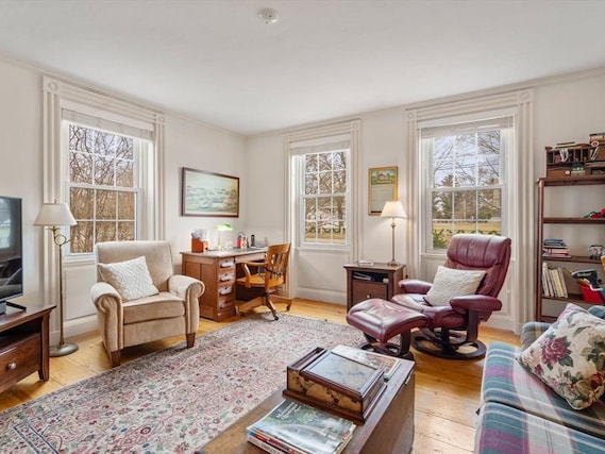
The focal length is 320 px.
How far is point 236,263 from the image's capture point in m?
3.86

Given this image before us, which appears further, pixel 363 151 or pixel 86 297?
pixel 363 151

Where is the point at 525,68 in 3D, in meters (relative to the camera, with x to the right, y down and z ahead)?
(1.96, -1.39, 2.84)

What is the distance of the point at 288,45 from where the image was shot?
243 cm

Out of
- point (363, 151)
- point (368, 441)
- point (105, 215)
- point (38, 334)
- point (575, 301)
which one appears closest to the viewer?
point (368, 441)

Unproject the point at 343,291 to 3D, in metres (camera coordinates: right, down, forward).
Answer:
(0.55, 0.86, 4.27)

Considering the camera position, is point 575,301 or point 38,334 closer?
point 38,334

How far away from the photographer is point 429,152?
12.3ft

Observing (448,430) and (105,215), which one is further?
(105,215)

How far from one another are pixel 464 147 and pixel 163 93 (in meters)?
3.28

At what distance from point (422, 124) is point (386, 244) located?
56.4 inches

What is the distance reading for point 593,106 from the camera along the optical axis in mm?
2924

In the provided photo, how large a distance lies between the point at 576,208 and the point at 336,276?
261 centimetres

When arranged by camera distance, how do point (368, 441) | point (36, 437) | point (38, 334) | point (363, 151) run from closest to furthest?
point (368, 441)
point (36, 437)
point (38, 334)
point (363, 151)

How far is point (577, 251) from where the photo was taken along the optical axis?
300 centimetres

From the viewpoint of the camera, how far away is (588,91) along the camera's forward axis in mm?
2939

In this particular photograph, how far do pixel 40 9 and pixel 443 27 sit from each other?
8.57 feet

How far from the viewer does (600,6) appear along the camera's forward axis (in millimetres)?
2026

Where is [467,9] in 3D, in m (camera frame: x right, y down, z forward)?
(1.04, -1.37, 2.03)

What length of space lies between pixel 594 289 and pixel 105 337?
3.54 m

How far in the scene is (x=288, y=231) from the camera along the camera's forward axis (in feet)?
15.1

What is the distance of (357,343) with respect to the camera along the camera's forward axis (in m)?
2.90

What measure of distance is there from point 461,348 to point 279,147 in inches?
134
